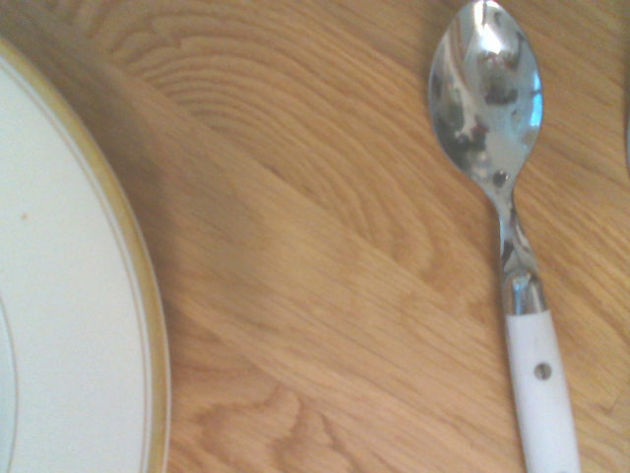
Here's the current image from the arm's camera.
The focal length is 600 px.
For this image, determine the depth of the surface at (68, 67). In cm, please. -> The camera is 18.7 centimetres from the surface at (68, 67).
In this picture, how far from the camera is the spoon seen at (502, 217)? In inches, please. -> Close to 7.3 inches.
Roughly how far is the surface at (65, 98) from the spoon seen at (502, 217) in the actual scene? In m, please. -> Roughly 0.140 metres.
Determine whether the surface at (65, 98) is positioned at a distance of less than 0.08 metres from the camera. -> no
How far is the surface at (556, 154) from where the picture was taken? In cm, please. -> Depth: 19.1 centimetres.
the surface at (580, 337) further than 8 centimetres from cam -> yes
